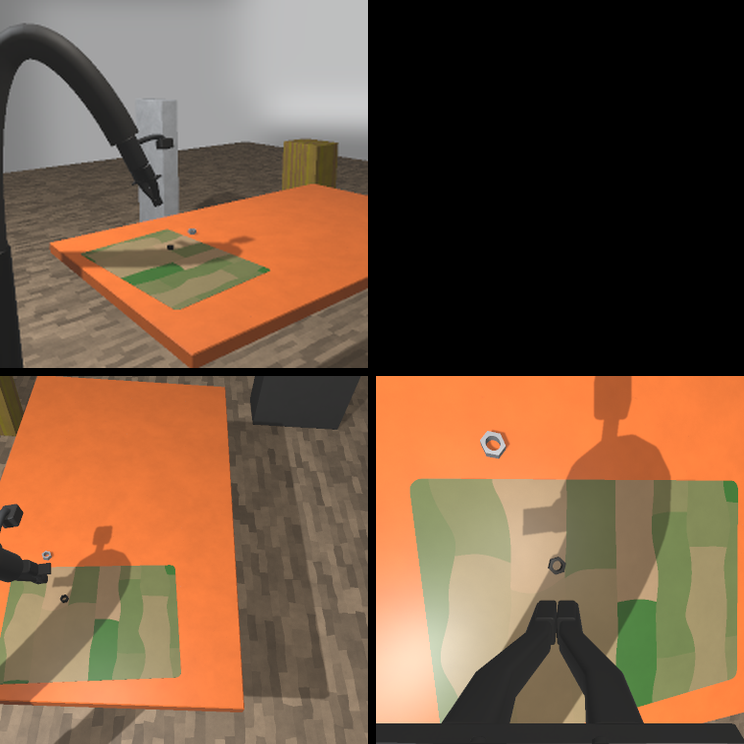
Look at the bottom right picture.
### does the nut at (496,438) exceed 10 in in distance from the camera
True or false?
False.

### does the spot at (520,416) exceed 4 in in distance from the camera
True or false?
True.

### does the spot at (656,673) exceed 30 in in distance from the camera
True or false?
False.

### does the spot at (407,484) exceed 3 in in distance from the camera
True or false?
True.

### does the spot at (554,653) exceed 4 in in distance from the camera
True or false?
True.

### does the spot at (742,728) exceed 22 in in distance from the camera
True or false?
True.

